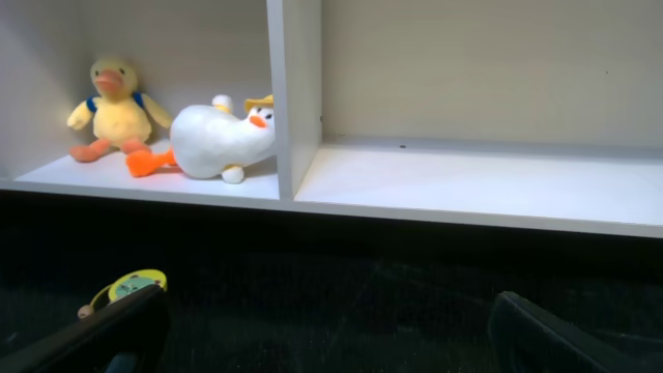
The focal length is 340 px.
A gripper sweeps horizontally across the image from the left edge to the right edge. Which does it pass first, the yellow plush duck at x=118, y=108 or the white plush duck at x=222, y=143? Format: JSON

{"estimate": "the yellow plush duck"}

If a cloth is pulled across the picture starting from the left edge, which gets covered first: the yellow plush duck at x=118, y=108 or the white plush duck at x=222, y=143? Format: JSON

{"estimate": "the yellow plush duck"}

